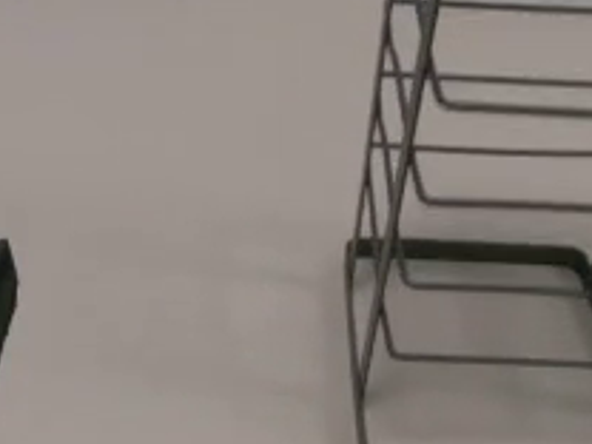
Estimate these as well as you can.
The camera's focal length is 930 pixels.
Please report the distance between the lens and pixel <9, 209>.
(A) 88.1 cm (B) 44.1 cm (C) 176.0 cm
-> B
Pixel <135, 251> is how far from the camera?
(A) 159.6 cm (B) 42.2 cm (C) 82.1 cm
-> B
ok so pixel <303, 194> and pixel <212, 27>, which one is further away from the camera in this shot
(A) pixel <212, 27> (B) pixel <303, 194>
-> A
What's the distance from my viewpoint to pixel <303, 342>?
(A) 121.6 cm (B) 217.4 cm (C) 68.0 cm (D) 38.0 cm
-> D
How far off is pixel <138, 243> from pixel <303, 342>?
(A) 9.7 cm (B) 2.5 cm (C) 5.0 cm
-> A
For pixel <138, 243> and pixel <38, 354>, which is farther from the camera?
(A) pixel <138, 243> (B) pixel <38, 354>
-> A
